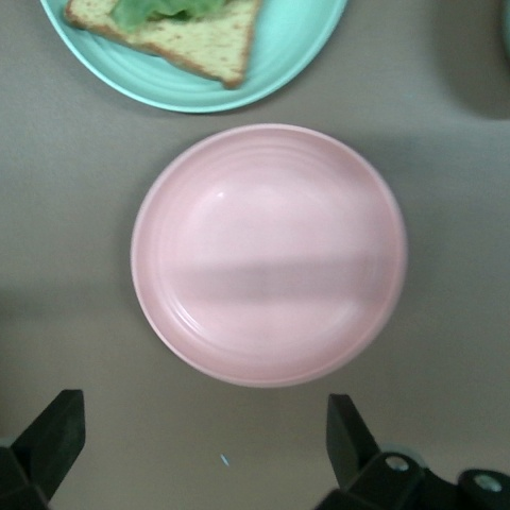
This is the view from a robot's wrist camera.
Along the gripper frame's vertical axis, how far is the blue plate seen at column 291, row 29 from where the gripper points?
up 20.6cm

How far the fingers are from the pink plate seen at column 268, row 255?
approx 17.6cm

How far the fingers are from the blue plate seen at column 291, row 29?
approx 24.7cm

